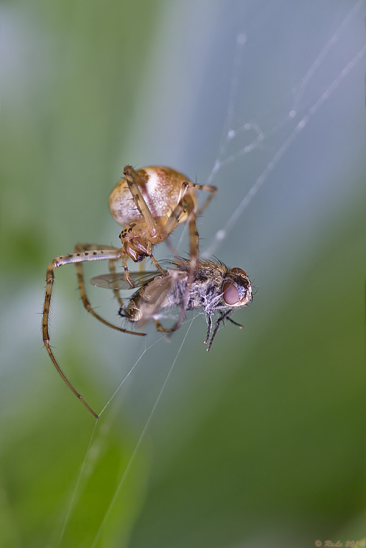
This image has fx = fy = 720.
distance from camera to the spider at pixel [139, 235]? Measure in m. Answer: 0.036 metres or so.
